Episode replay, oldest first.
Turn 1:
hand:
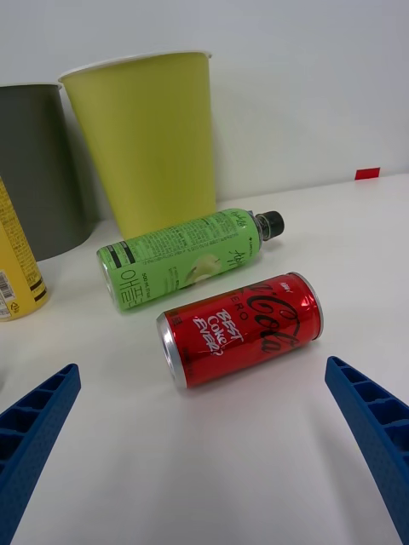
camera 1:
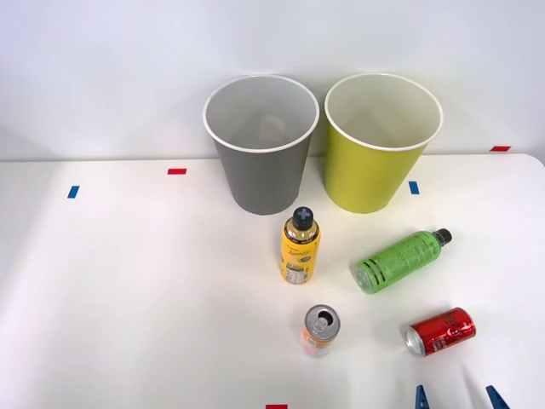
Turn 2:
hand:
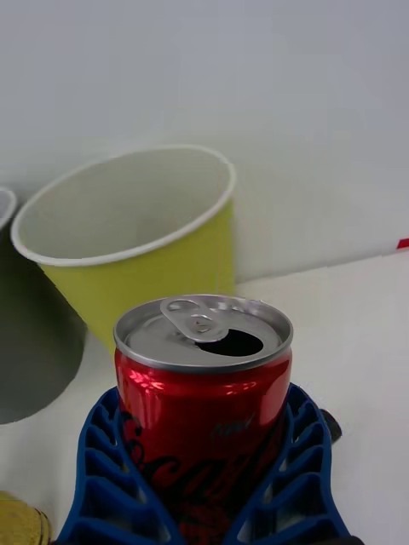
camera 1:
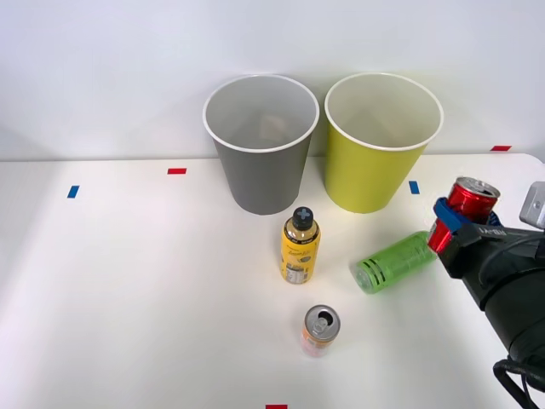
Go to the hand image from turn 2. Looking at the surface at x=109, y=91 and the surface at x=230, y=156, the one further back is the surface at x=230, y=156.
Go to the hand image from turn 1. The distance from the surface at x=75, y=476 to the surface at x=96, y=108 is 38.1 cm.
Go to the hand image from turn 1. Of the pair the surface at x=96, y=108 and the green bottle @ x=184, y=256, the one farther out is the surface at x=96, y=108.
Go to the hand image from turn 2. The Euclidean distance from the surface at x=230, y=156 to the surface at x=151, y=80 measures 11.7 cm.
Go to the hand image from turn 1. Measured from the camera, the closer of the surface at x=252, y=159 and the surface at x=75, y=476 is the surface at x=75, y=476.
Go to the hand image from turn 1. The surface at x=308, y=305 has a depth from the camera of 22.1 cm.
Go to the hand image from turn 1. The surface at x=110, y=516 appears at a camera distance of 16.2 cm.
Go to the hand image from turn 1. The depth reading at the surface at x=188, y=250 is 32.2 cm.
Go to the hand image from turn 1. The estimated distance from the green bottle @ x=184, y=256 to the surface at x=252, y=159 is 36.1 cm.
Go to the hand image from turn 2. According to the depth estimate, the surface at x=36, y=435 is 38.8 cm from the camera.
